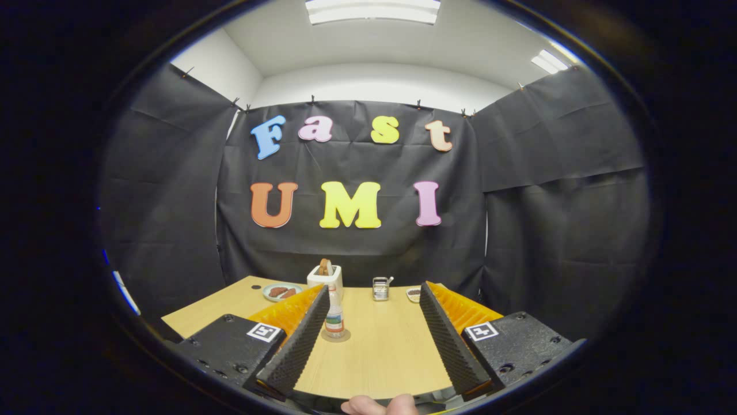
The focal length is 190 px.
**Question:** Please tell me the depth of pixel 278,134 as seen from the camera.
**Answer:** 44.8 inches

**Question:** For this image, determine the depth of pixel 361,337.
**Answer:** 19.3 inches

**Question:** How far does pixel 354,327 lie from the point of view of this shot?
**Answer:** 21.8 inches

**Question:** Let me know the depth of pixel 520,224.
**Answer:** 32.6 inches

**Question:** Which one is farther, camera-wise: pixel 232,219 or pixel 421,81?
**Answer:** Pixel 421,81

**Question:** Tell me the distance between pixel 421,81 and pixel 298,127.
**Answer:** 48.7 inches

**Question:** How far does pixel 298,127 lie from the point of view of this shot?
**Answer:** 45.3 inches

